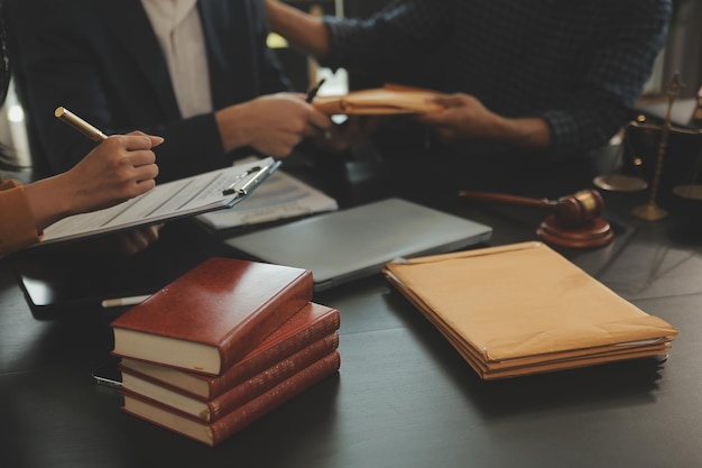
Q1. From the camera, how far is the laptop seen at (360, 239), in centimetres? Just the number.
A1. 142.2

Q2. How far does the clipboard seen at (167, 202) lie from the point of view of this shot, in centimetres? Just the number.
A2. 132.8

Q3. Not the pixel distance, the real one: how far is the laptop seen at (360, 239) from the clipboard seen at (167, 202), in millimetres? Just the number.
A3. 253

